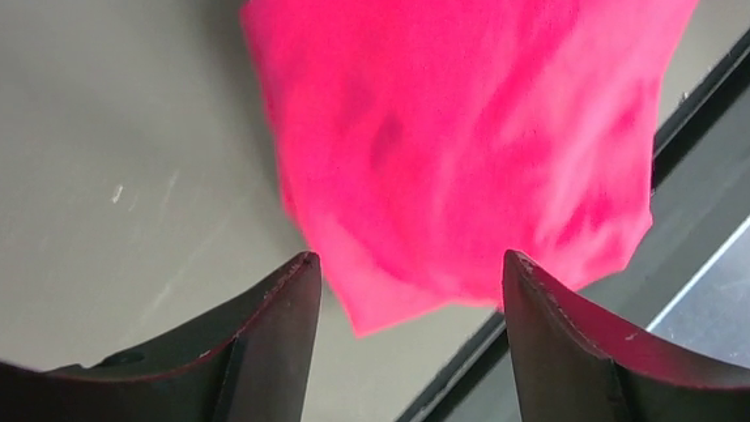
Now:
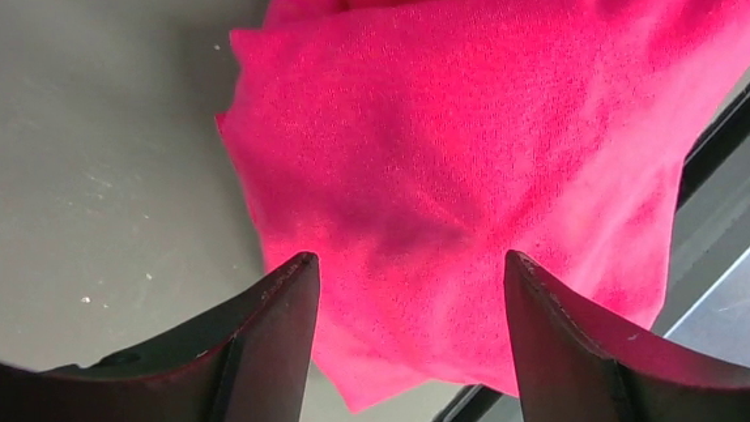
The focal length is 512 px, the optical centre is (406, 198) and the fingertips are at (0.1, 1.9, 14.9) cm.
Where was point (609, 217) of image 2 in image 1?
[590, 111]
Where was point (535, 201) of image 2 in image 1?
[519, 80]
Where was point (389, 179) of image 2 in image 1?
[385, 61]
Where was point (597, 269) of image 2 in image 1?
[583, 171]
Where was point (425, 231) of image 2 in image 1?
[423, 113]
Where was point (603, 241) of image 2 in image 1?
[586, 141]
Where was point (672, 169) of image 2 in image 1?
[651, 84]
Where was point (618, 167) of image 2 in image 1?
[594, 53]
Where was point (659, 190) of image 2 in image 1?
[638, 101]
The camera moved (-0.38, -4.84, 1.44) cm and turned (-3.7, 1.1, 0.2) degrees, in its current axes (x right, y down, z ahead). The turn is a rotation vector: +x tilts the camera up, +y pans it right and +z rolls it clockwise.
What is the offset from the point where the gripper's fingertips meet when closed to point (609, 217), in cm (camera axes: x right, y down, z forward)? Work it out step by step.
Match in image 1: (590, 111)
Lens distortion: small
Corrected for the turn = (590, 111) rotated by (3.7, -1.1, -0.2) degrees = (581, 77)
Disparity in y = 77 - 217 = -140 px
Pixels from centre = 77 - 198 = -121 px
Depth = (focal length * move down - pixels from centre * move ahead) / disparity = (512 * (-4.84) - (-121) * 1.44) / (-140) = (-2478.08 - (-174.24)) / (-140) = -2303.84 / (-140) = 16.5 cm
Right of the camera = (x - centre x) * depth / focal length = (609 - 406) * 16.5 / 512 = 6.5 cm
Down from the camera = (y - centre y) * depth / focal length = (217 - 198) * 16.5 / 512 = 0.6 cm
Offset = (right, down, depth) - fingertips = (6.5, 0.6, 16.5) - (0.1, 1.9, 14.9) = (6.4, -1.3, 1.6) cm
Between the fingers? no
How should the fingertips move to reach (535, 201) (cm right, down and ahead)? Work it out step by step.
Match in image 1: (519, 80)
Lens distortion: small
Corrected for the turn = (519, 80) rotated by (3.7, -1.1, -0.2) degrees = (510, 45)
Disparity in y = 45 - 201 = -156 px
Pixels from centre = 45 - 198 = -153 px
Depth = (focal length * move down - pixels from centre * move ahead) / disparity = (512 * (-4.84) - (-153) * 1.44) / (-156) = (-2478.08 - (-220.32)) / (-156) = -2257.76 / (-156) = 14.5 cm
Right of the camera = (x - centre x) * depth / focal length = (535 - 406) * 14.5 / 512 = 3.7 cm
Down from the camera = (y - centre y) * depth / focal length = (201 - 198) * 14.5 / 512 = 0.1 cm
Offset = (right, down, depth) - fingertips = (3.7, 0.1, 14.5) - (0.1, 1.9, 14.9) = (3.6, -1.8, -0.4) cm
Between the fingers? maybe
